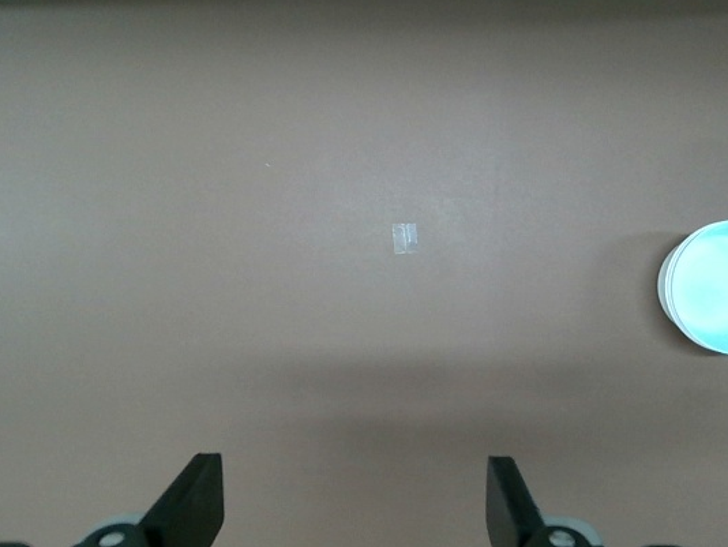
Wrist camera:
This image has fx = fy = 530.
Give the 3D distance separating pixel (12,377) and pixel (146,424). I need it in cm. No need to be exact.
16
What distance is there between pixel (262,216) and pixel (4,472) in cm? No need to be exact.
40
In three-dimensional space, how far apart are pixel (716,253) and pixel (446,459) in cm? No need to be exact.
33
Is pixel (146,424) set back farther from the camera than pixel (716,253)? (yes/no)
yes
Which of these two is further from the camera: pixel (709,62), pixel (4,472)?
pixel (4,472)
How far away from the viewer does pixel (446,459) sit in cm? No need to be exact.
53
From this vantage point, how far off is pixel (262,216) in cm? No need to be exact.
55
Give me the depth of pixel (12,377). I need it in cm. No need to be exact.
58
